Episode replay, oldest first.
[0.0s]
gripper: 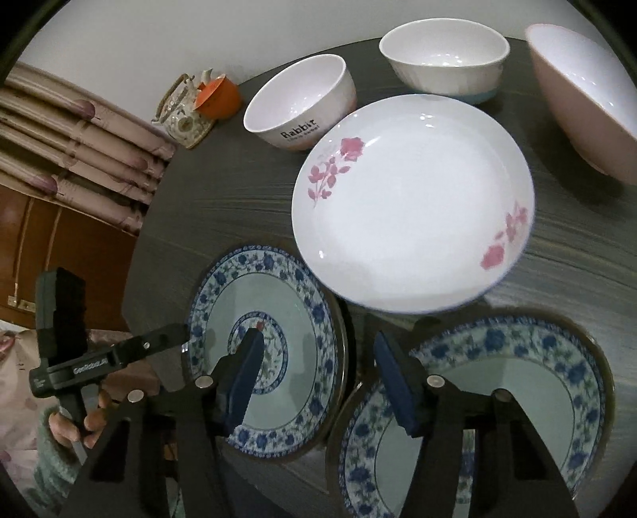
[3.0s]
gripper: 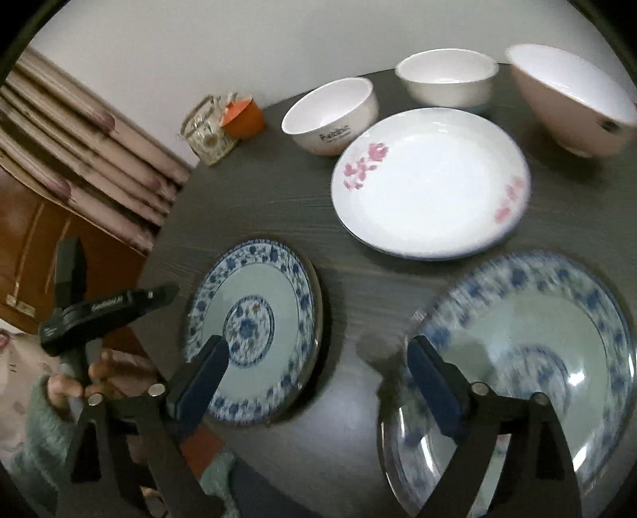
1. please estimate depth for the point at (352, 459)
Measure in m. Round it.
0.14 m
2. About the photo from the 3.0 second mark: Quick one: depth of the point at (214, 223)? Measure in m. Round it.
0.36 m
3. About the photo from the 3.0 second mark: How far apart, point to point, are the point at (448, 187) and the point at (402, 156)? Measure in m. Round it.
0.06 m
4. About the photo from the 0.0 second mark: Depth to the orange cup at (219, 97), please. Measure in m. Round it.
0.32 m
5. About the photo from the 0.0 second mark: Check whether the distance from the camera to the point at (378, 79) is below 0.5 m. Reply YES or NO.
YES
